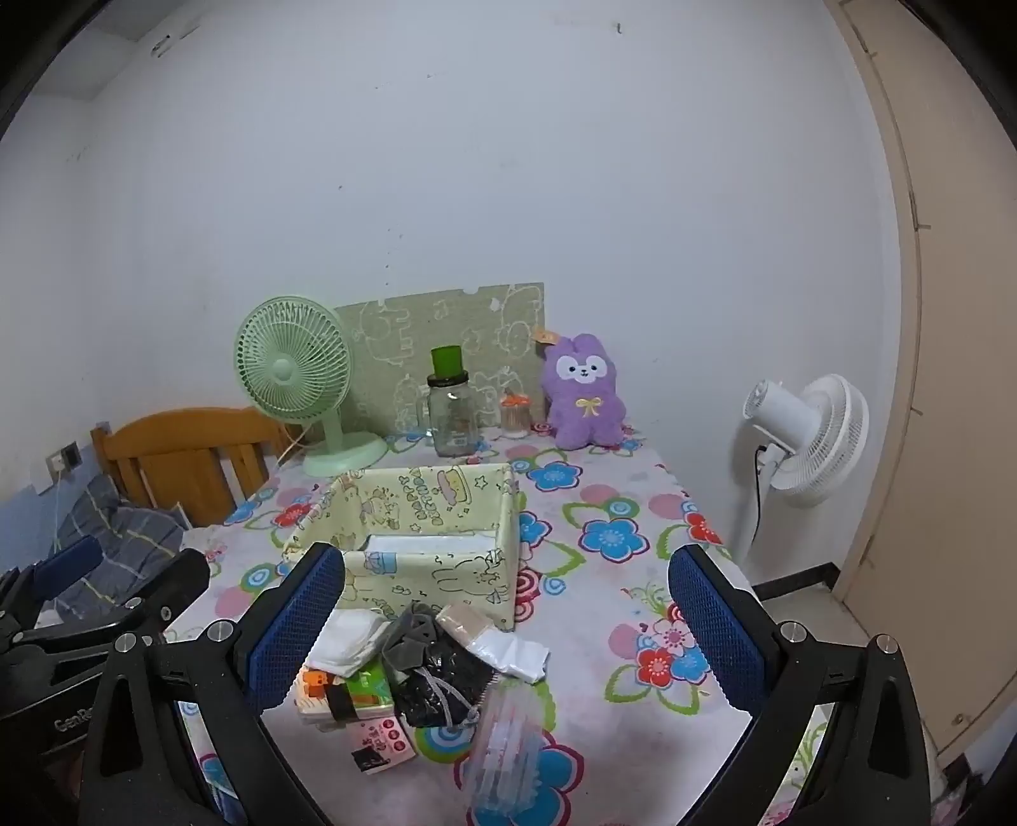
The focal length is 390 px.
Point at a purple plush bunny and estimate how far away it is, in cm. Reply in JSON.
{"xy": [577, 380], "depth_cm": 65.9}
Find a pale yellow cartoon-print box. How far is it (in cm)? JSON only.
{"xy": [461, 497], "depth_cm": 42.0}
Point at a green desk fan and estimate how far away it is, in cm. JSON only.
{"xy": [294, 365], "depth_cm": 52.6}
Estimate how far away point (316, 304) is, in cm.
51.4
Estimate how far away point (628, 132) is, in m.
0.579
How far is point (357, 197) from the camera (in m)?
0.631
